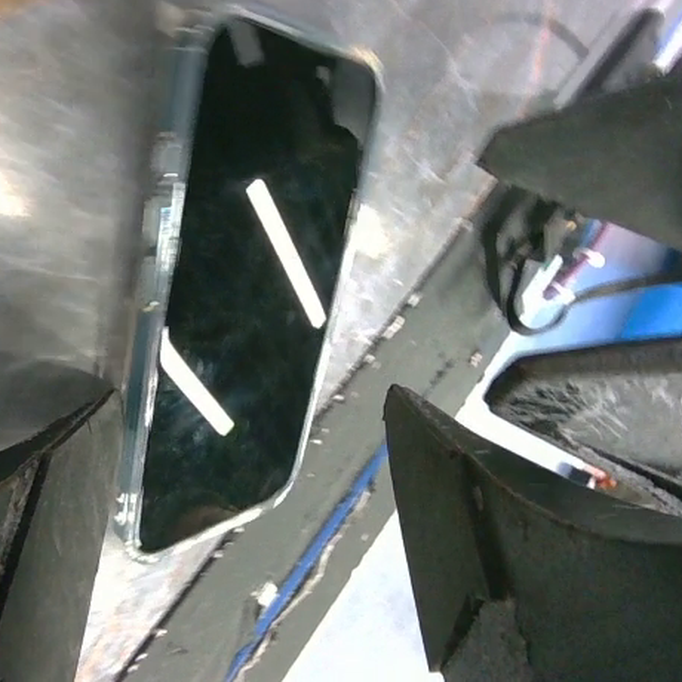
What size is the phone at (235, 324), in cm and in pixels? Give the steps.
Real size ≈ 14.9 cm
Endpoints: (205, 535), (280, 23)
Size in the image = √((280 − 205)² + (535 − 23)²) = 517 px
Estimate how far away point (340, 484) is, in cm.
26.2
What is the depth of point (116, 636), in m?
0.186
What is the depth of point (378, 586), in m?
0.337
